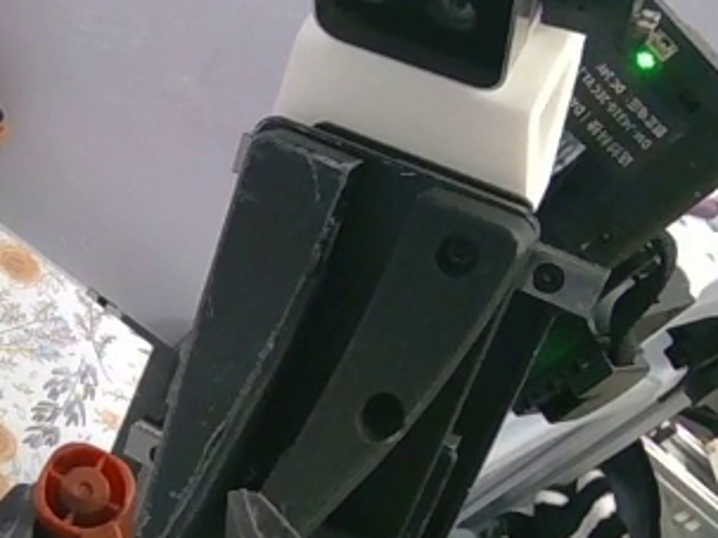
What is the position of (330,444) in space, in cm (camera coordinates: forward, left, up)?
(19.1, 0.6, -3.3)

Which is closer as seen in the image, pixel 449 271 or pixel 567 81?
pixel 449 271

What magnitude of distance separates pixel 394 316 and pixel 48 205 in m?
0.664

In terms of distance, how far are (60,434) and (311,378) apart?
0.476 metres

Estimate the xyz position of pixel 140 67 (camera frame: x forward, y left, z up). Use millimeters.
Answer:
(753, 162, 148)

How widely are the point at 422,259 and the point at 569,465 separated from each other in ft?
2.184

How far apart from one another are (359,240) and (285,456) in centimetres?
4.6

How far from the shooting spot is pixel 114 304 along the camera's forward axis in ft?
2.782

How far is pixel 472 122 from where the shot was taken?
0.218 metres

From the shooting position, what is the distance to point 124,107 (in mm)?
766

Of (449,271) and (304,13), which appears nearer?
(449,271)

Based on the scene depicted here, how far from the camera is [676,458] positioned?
1447 millimetres

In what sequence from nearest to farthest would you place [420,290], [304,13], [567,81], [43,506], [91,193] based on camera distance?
[43,506], [420,290], [567,81], [304,13], [91,193]

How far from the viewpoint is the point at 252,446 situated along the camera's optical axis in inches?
7.68

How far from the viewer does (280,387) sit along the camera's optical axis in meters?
0.199

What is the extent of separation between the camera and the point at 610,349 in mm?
341

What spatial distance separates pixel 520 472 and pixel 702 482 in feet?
2.370

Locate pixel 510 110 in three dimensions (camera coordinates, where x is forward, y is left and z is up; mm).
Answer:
(216, -29, 31)

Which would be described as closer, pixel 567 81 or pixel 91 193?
pixel 567 81

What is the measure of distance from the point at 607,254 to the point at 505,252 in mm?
96

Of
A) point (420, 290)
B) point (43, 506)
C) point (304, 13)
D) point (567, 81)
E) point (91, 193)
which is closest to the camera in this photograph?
point (43, 506)

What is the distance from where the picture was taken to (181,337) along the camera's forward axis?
858mm

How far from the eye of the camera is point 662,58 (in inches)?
10.46
